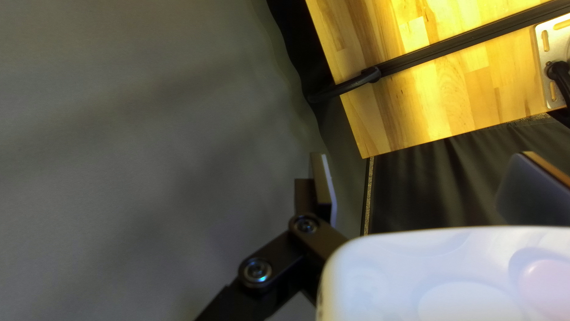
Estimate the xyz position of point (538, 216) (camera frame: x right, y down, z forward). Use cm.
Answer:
(10.0, 2.0, 12.5)

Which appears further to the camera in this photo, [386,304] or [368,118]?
[368,118]

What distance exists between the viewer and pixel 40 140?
23.9cm

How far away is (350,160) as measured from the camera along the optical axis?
695 millimetres

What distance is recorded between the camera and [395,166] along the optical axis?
0.693 m

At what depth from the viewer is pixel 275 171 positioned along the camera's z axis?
1.580ft

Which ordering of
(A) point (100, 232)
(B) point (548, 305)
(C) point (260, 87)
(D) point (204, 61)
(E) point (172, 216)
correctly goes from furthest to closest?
(C) point (260, 87)
(D) point (204, 61)
(E) point (172, 216)
(A) point (100, 232)
(B) point (548, 305)

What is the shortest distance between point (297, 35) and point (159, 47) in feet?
0.968

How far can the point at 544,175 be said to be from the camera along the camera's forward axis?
0.403 feet

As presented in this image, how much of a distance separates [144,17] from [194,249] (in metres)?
0.274

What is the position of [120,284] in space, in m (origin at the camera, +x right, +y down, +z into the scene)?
(-0.132, 0.096, 0.251)

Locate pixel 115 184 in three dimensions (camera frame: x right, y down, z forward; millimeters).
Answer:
(-148, 17, 275)

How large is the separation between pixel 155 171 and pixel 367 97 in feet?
1.297

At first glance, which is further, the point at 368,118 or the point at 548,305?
the point at 368,118

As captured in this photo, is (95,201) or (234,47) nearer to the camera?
(95,201)

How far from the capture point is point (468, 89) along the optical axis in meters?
0.515

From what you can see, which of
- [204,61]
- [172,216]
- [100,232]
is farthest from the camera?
[204,61]

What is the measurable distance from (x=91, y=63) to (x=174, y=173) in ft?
0.417

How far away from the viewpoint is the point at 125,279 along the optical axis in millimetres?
256

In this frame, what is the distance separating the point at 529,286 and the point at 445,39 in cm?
51.4

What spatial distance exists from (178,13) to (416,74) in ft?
1.249

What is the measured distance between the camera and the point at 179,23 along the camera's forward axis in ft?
1.364

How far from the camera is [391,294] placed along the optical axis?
6.5cm
